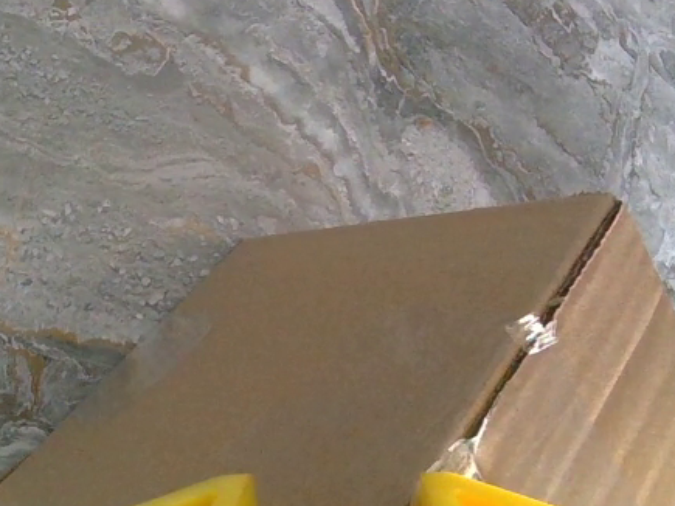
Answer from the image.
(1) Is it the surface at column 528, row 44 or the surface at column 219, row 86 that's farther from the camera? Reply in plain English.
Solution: Ranking the surface at column 528, row 44 and the surface at column 219, row 86 by depth, the farther comes out as the surface at column 528, row 44.
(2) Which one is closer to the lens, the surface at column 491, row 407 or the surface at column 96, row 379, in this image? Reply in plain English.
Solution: In the depth comparison of the surface at column 491, row 407 and the surface at column 96, row 379, the closer one is the surface at column 491, row 407.
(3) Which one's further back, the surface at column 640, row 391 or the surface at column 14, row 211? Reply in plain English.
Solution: Depth comparison of the surface at column 640, row 391 and the surface at column 14, row 211: the farther is the surface at column 14, row 211.
